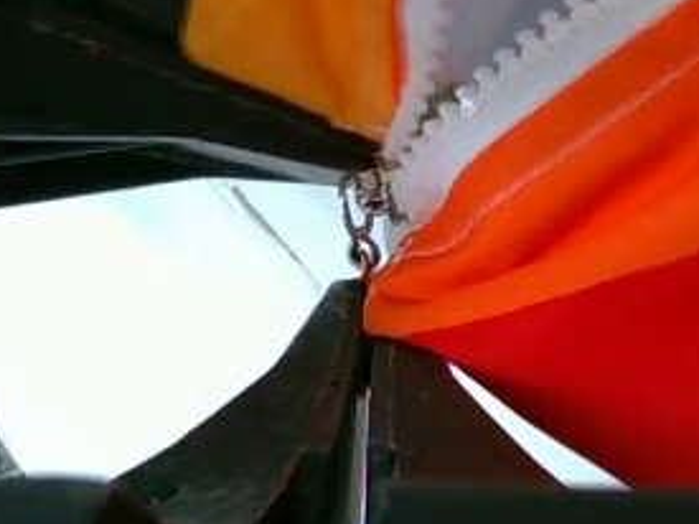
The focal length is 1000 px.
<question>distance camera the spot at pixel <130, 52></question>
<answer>Approx. 4.9 in</answer>
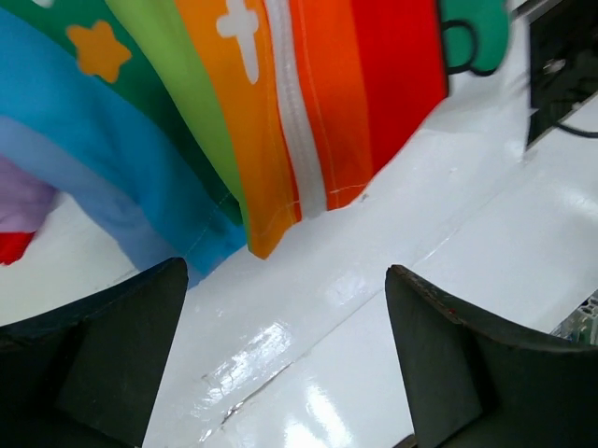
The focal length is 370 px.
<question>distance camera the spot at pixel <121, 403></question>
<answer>Approx. 3.9 in</answer>
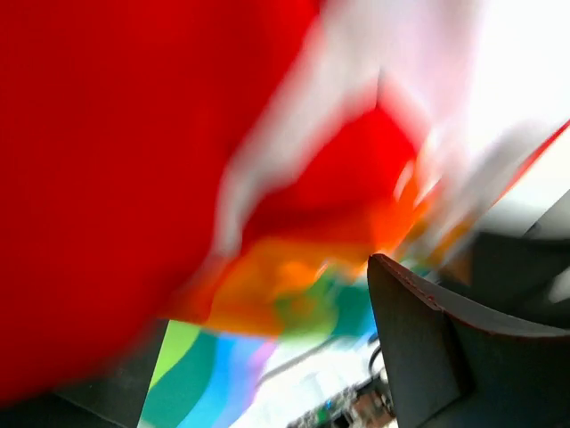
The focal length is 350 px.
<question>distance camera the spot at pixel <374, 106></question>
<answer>Approx. 5.7 in</answer>
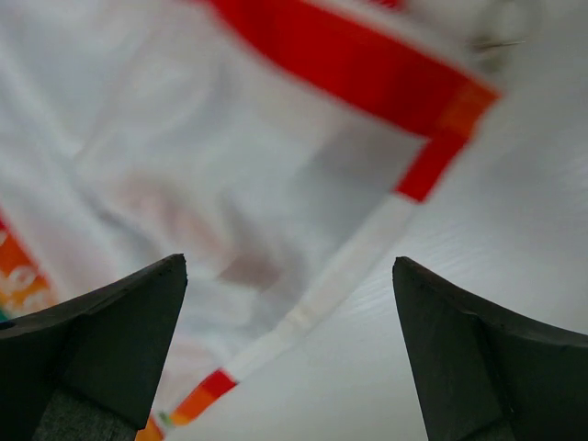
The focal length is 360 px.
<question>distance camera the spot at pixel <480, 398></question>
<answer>Approx. 3.0 in</answer>
